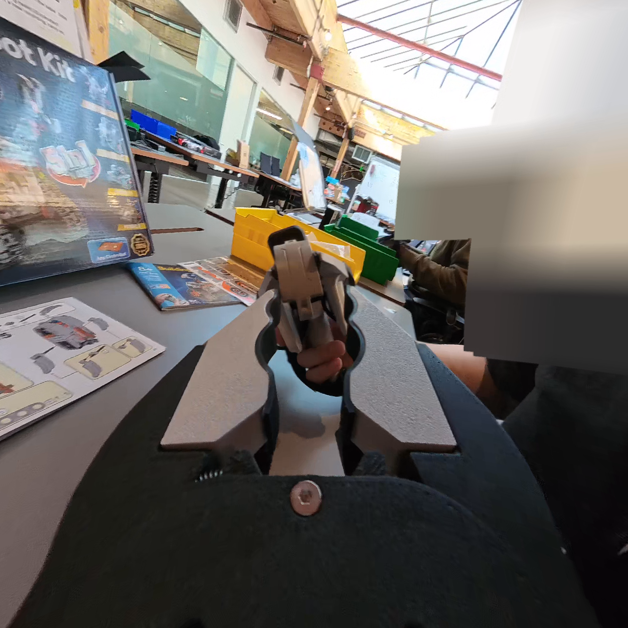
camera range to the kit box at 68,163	28 cm.
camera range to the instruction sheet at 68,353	23 cm.
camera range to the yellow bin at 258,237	56 cm.
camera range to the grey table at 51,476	16 cm.
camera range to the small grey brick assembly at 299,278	15 cm.
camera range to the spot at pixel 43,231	26 cm.
